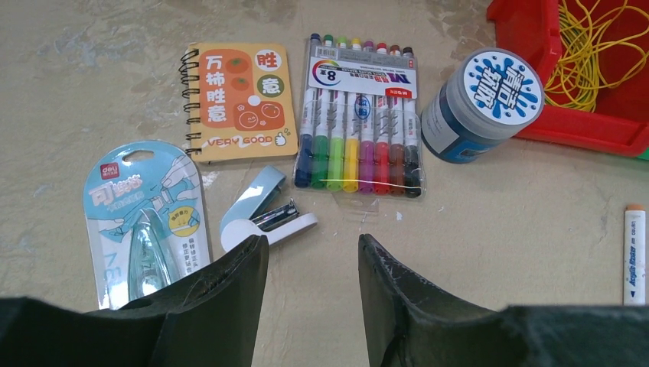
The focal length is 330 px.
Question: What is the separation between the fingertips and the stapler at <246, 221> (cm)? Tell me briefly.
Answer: The fingertips are 8 centimeters from the stapler at <246, 221>.

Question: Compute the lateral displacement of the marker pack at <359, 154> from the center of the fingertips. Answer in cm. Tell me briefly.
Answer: Around 3 centimeters right.

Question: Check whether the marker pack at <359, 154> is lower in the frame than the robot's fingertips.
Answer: No.

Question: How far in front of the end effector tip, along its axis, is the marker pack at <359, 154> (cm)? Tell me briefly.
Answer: Looks like 11 centimeters.

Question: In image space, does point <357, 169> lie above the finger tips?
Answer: Yes.

